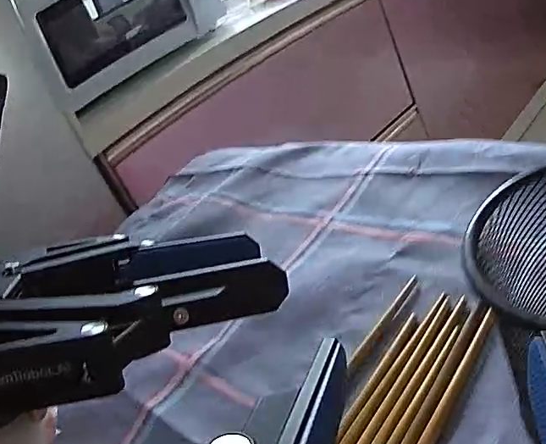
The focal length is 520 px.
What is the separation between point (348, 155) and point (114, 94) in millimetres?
619

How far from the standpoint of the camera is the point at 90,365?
13.5cm

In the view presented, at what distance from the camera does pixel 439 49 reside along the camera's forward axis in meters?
1.297

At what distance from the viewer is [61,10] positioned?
2.861 ft

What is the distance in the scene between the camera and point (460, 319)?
0.262m

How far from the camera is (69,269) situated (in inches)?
8.36

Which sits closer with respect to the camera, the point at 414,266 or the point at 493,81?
the point at 414,266

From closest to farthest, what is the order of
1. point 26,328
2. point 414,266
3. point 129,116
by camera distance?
1. point 26,328
2. point 414,266
3. point 129,116

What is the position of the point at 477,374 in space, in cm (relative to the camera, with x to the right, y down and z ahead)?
(9.6, 7.5, 22.9)

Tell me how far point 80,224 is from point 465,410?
0.596 m

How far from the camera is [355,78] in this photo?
110.4 cm

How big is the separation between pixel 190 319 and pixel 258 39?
0.852 meters

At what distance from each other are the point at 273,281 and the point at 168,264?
6.1 cm

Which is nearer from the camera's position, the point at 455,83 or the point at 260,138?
the point at 260,138

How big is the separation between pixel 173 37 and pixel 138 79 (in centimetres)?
12.3

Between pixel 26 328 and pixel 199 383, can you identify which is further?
pixel 199 383

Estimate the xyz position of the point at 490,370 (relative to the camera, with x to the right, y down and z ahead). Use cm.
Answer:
(10.2, 7.3, 22.7)

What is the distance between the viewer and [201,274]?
17.5cm

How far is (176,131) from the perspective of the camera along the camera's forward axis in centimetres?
85.4

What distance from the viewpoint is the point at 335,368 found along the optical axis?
110 mm

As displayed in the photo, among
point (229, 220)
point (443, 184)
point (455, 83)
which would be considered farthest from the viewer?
point (455, 83)

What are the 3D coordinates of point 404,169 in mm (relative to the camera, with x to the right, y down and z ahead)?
(103, -41, 399)

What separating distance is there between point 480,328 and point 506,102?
1558 mm
